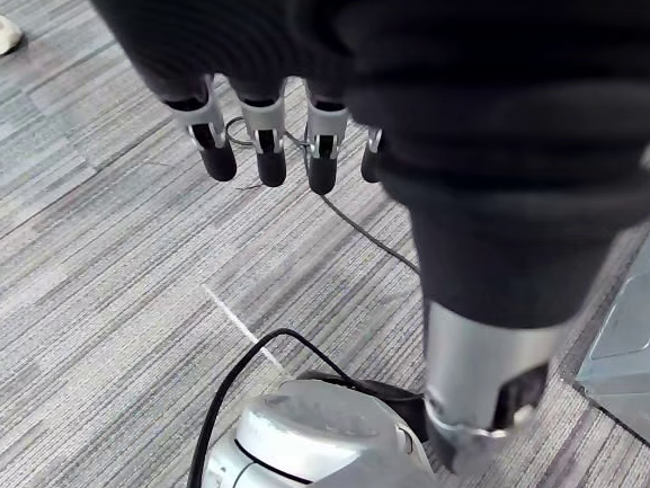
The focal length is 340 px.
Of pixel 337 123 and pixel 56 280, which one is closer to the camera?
pixel 337 123

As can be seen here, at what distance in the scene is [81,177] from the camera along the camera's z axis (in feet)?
2.034

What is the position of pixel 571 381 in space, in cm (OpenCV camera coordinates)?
(33.1, 18.5, 45.9)

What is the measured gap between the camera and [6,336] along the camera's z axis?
1.641 feet

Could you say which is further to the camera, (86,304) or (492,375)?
(86,304)

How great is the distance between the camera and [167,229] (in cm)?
56.9

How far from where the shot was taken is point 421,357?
47.6cm

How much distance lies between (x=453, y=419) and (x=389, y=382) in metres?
0.399

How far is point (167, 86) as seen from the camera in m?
0.091

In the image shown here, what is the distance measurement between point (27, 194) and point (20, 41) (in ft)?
1.488

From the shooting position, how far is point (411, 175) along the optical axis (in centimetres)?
6.4

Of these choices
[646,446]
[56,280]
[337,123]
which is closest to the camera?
[337,123]

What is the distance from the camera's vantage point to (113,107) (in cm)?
68.5

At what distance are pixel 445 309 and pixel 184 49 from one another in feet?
0.250

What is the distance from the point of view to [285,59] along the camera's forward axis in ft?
0.201

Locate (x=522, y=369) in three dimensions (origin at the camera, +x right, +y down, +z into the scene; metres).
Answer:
(0.044, 0.028, 0.077)

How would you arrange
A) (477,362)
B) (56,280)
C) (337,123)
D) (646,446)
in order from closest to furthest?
(477,362) < (337,123) < (646,446) < (56,280)

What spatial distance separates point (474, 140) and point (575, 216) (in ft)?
0.068

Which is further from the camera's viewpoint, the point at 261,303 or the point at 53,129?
the point at 53,129

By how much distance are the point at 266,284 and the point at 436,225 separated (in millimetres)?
476

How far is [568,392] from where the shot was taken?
1.490ft

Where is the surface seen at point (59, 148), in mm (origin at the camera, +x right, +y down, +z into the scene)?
(-508, -182, 650)

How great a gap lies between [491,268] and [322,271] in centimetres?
46.9
